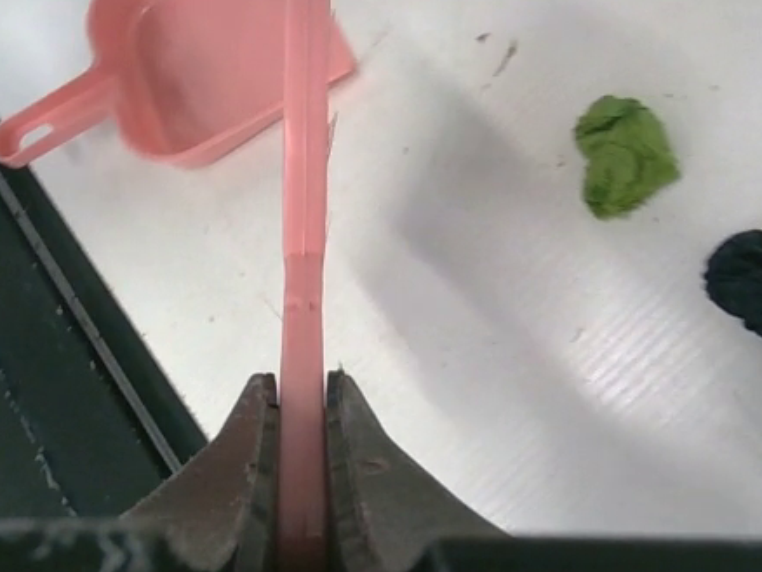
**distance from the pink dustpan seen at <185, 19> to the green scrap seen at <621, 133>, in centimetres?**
26.1 cm

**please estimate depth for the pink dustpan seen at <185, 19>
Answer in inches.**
17.1 in

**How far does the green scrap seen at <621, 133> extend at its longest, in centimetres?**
4.4 cm

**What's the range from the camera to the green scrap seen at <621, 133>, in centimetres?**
28.7 cm

